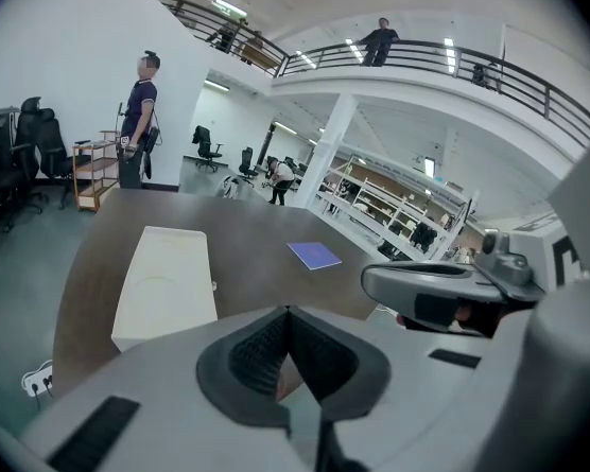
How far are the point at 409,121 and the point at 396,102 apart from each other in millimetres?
1095

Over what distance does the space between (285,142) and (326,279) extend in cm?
625.7

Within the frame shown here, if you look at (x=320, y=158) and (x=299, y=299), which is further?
(x=320, y=158)

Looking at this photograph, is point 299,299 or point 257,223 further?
point 257,223

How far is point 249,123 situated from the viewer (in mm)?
4647

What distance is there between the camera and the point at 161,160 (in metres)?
1.796

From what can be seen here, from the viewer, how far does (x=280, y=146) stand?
5634 millimetres

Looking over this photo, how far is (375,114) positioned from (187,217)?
4.111 meters

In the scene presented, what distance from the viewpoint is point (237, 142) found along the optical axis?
15.734ft

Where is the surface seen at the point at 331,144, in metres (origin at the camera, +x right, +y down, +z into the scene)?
(0.611, -1.477, 2.363)

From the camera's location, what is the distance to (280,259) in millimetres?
525

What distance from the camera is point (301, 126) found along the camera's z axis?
5154 millimetres

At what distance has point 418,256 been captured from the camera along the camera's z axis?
1808 millimetres

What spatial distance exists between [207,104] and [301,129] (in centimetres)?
331.0

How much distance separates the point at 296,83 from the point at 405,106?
2.511m

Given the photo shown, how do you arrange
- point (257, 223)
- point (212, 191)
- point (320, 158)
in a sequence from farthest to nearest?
1. point (212, 191)
2. point (320, 158)
3. point (257, 223)

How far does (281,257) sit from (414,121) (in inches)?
144.28

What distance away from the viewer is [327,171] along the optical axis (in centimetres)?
278.4

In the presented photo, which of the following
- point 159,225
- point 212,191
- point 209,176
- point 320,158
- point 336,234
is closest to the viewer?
point 159,225

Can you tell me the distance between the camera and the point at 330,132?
2.326m

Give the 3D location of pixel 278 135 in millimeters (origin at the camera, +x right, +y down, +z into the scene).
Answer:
(-582, -3815, 5397)

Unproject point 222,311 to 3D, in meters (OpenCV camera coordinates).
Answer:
(-0.145, 0.155, 0.290)

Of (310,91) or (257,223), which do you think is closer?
(257,223)
